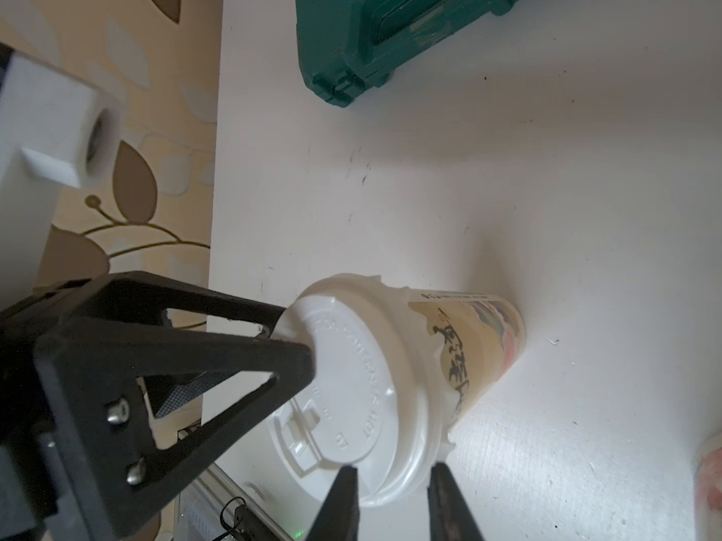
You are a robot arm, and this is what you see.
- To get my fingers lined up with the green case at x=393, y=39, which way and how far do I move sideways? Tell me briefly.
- That's 0.1 in right.
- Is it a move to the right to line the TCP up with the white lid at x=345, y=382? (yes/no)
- No.
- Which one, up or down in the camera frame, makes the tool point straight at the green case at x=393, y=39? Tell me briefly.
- Up, toward the green case at x=393, y=39.
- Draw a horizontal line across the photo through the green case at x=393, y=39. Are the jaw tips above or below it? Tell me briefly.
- In the photo, the jaw tips are below the green case at x=393, y=39.
